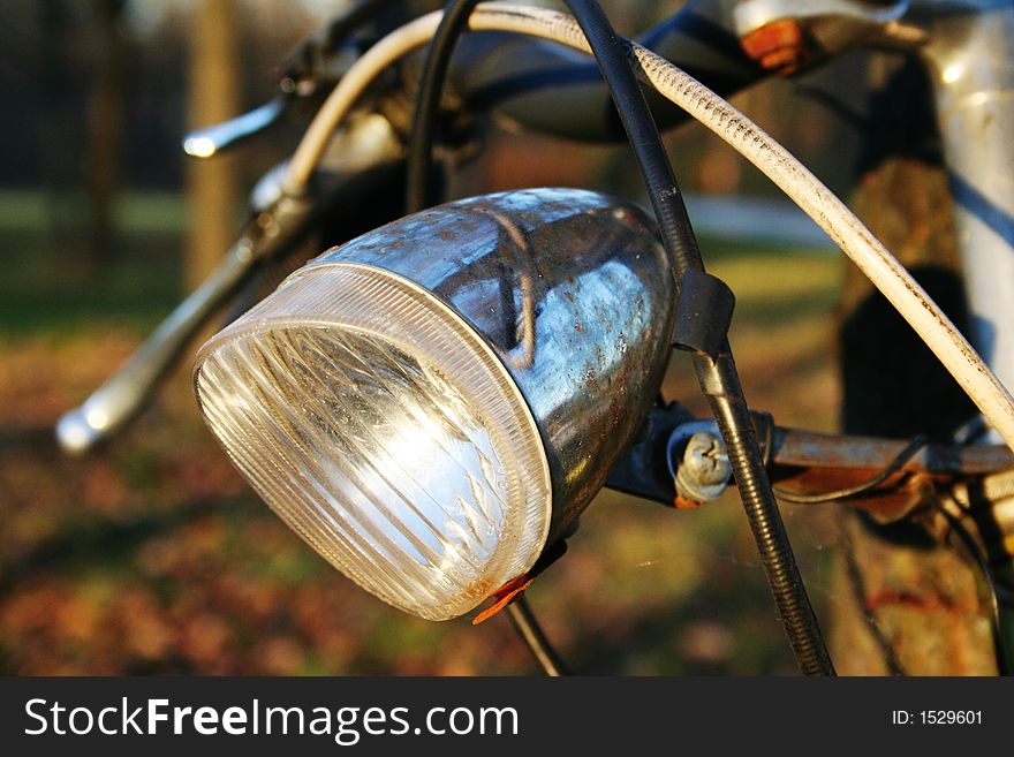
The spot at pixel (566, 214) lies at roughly 31.2 centimetres from the camera.
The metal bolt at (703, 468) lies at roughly 31.7 centimetres from the camera.
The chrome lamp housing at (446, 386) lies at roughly 29.7 centimetres from the camera.
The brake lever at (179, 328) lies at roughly 42.9 centimetres from the camera.
